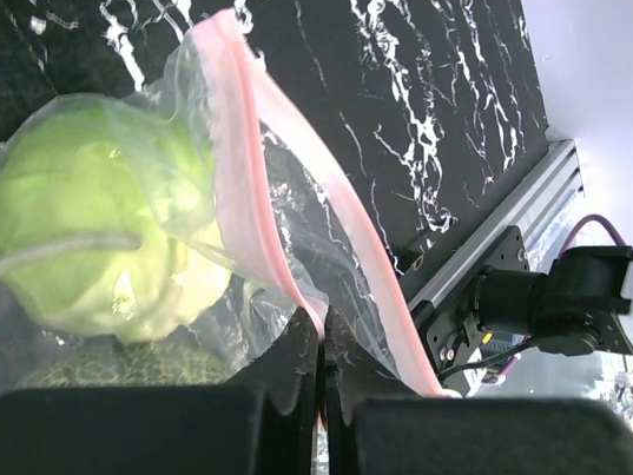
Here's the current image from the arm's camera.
What distance is there between the zip-top bag near (307, 238) and the point at (354, 78)? Tell me briefly.
My estimate is 13.5 cm.
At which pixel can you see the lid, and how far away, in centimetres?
I can't see the lid here.
the point at (434, 309) further than 80 cm from cam
Yes or no?
no
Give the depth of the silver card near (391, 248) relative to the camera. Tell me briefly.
No silver card in view, so I can't say.
How far away does the point at (527, 213) sit from the point where this was shot? Tell me briefly.
That's 54.6 cm.
